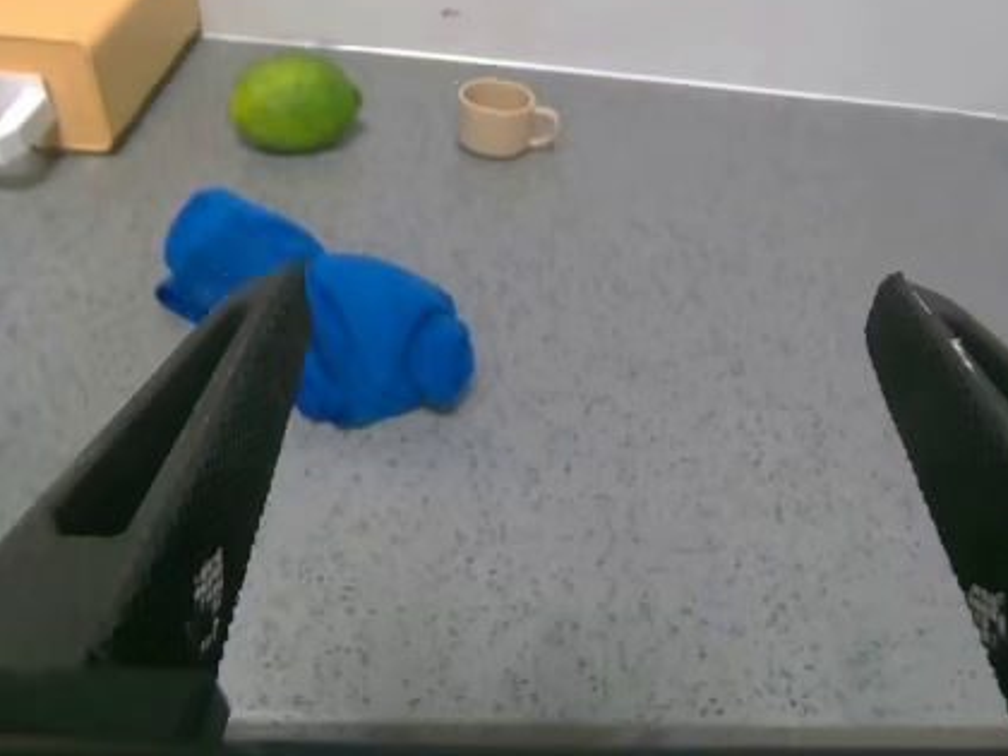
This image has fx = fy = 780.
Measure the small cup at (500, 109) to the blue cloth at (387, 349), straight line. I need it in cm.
It comes to 28.6 cm.

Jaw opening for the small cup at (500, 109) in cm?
7.0 cm

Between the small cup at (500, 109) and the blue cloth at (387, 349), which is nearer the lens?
The blue cloth.

